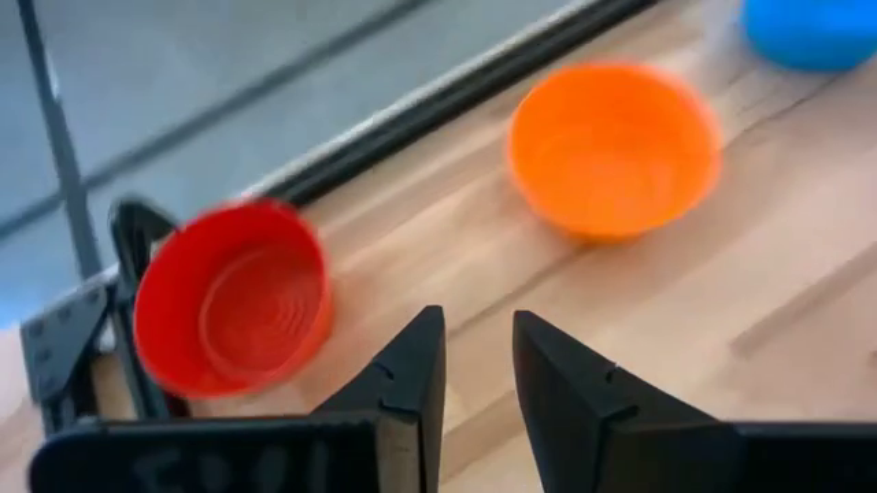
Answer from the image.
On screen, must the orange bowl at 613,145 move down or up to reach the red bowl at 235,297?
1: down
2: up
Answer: 1
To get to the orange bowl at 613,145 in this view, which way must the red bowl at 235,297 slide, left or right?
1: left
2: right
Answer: 2
